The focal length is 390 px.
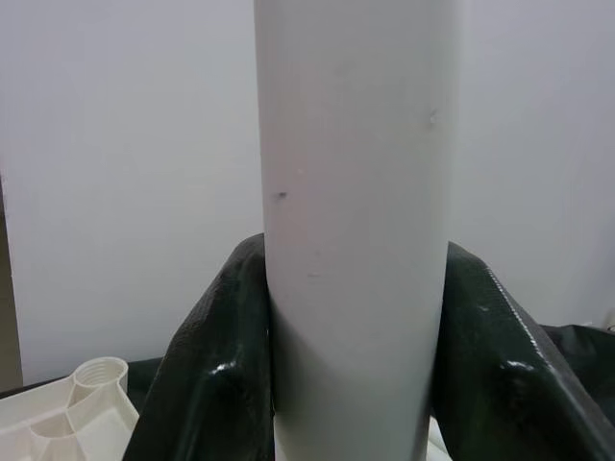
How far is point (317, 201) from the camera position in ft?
0.19

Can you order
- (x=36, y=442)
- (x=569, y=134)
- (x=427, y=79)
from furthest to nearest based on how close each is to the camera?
(x=569, y=134), (x=36, y=442), (x=427, y=79)

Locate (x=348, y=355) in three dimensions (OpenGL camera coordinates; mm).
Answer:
(6, -20, -62)

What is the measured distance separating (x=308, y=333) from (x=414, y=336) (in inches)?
0.67

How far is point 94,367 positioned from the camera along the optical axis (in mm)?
409

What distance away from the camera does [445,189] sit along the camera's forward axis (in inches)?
2.47

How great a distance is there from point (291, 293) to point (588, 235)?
0.98 metres

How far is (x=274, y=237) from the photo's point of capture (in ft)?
0.21

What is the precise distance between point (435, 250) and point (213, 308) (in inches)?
1.43

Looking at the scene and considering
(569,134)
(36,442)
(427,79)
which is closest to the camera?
(427,79)

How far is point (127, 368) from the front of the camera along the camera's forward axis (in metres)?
0.43

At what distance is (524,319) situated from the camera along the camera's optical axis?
6.0cm

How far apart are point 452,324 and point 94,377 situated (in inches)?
17.81

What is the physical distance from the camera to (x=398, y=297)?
0.197 feet

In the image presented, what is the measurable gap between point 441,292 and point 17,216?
515 mm

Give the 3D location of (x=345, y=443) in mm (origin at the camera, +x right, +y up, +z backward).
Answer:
(6, -37, -68)

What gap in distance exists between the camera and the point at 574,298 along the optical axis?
87.4 cm

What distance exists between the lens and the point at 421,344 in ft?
0.21

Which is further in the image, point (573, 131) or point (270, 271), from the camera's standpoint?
point (573, 131)

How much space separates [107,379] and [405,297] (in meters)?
0.45

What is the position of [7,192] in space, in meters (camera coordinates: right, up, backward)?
(-0.338, 0.041, -0.429)

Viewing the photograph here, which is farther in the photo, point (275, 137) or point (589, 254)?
point (589, 254)

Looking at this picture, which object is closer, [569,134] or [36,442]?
[36,442]
